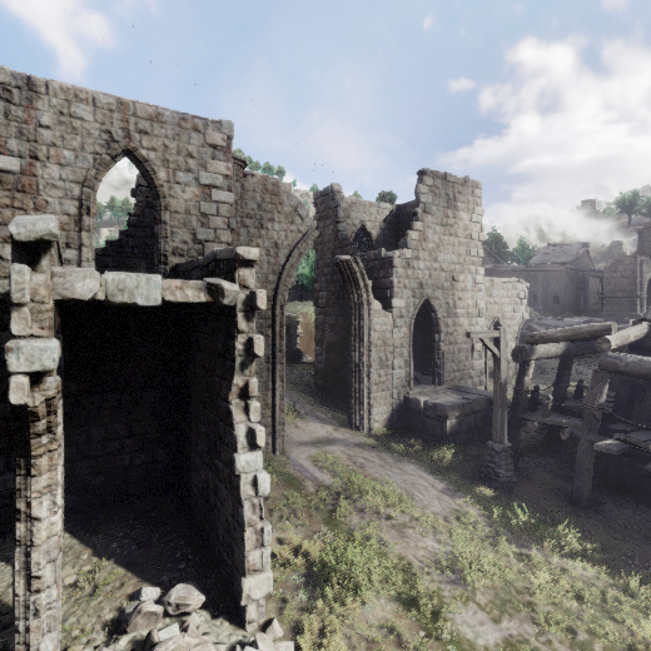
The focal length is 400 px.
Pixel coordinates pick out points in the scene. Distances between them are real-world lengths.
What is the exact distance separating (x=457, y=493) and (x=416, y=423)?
4.60 metres

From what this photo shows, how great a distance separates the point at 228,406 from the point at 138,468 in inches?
203

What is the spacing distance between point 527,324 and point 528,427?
20.2m

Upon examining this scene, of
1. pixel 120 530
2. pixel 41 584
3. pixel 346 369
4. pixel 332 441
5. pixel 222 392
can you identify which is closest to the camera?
pixel 41 584

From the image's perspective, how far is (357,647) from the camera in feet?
23.1

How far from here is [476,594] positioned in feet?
27.0

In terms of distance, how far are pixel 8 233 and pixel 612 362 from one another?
15719 millimetres

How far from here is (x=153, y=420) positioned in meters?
11.1

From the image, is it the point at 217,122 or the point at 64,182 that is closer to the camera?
the point at 64,182

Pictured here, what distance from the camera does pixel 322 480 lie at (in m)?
12.1

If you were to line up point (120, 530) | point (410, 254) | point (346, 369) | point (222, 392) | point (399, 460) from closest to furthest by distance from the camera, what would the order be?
point (222, 392) < point (120, 530) < point (399, 460) < point (410, 254) < point (346, 369)

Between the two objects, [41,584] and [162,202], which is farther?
[162,202]

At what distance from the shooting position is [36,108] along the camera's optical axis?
9.29 metres

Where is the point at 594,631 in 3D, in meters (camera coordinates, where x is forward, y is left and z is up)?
(7.62, -4.75, -5.40)

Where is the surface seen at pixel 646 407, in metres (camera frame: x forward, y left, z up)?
(12.44, -9.55, -2.40)

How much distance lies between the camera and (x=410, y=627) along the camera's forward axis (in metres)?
7.52

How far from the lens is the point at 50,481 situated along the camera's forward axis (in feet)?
19.1

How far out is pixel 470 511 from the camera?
1093 centimetres

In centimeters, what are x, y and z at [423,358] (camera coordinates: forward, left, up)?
(2268, -545, -178)

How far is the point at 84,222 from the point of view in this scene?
9907 millimetres

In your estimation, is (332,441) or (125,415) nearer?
(125,415)

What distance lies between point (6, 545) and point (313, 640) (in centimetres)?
725

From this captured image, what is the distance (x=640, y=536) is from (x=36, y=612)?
42.4ft
